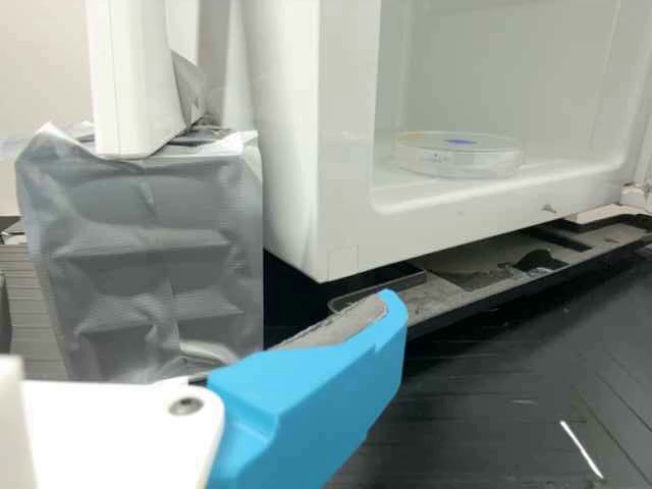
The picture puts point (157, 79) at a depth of 17.9 cm.
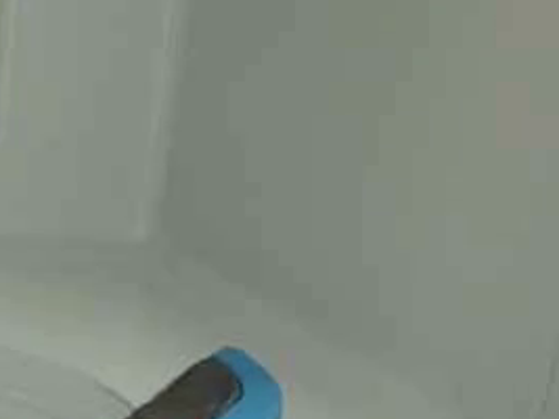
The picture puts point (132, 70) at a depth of 42.7 cm.
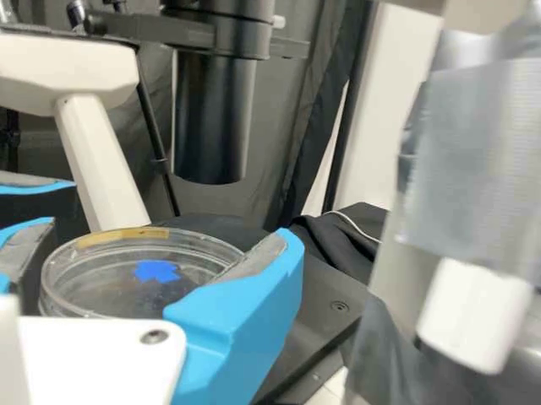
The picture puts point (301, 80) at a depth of 101.2 cm.
